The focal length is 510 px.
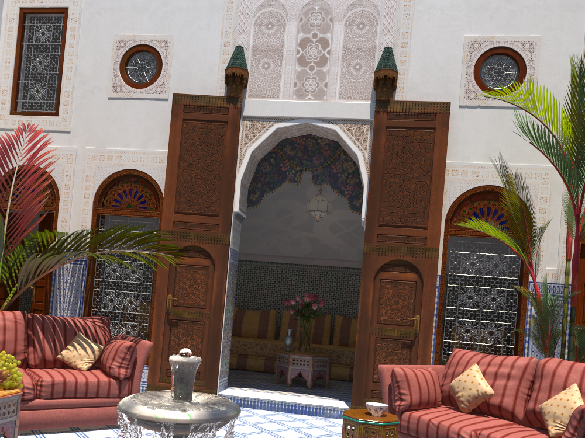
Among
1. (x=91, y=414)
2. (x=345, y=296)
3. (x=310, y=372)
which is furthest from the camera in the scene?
(x=345, y=296)

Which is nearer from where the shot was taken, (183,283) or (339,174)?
(183,283)

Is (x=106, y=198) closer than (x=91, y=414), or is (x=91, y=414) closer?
(x=91, y=414)

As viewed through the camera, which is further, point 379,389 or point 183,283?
point 183,283

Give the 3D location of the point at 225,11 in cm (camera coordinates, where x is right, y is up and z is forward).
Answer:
(-56, 171, 461)

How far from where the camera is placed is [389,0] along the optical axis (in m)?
4.42

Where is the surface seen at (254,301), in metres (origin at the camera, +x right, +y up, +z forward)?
(-0.49, -1.05, 6.45)

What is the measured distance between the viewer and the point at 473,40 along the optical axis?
426 cm

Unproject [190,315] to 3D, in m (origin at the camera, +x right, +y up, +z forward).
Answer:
(-0.83, -0.78, 4.10)

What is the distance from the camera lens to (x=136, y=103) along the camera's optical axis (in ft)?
15.1

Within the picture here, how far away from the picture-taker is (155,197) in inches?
175

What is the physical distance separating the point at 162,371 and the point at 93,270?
43.3 inches

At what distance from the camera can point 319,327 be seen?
6.03 metres

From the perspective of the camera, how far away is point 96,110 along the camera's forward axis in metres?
4.64

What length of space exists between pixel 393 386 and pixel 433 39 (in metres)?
2.83

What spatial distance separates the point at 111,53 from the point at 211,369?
287cm

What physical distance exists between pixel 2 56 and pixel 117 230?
2.42 meters

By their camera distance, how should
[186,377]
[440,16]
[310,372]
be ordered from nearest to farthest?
[186,377] → [440,16] → [310,372]

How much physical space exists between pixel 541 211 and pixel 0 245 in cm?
385

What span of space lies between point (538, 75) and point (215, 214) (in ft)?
8.91

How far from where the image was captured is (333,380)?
5.46 metres

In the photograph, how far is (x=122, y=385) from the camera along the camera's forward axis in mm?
3109

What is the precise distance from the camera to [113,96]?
4.63 meters
